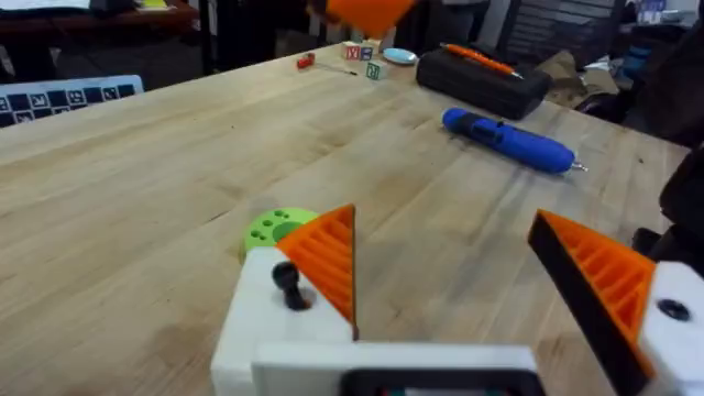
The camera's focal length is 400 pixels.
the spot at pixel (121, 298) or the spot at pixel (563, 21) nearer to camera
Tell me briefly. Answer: The closer one is the spot at pixel (121, 298).
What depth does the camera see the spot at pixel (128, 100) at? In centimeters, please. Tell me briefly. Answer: Its depth is about 60.0 cm.
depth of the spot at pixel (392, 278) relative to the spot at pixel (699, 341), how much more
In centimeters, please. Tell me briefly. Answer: About 28.4 cm.
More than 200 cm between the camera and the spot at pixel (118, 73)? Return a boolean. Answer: true
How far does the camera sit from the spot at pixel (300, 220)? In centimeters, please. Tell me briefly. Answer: 40.4 cm or so.
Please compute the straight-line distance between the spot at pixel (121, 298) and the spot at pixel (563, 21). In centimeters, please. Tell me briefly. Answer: 190.2 cm or so.
